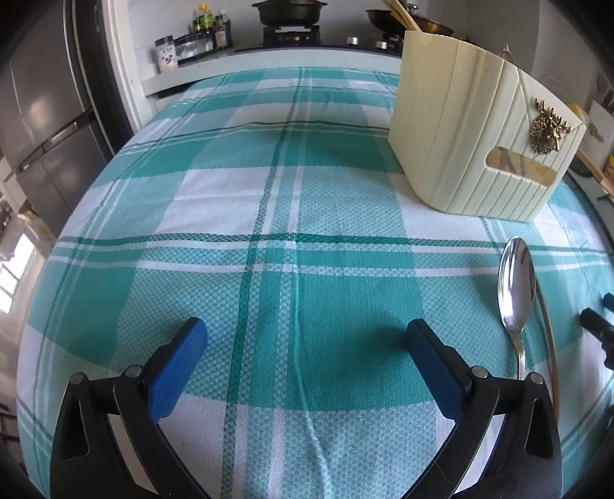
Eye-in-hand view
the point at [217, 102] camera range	30.9 centimeters
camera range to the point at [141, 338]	10.3 centimeters
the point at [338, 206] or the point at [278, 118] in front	the point at [338, 206]
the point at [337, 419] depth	8.5 centimeters
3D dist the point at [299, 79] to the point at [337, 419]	50.5 centimeters
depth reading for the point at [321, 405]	8.9 centimeters
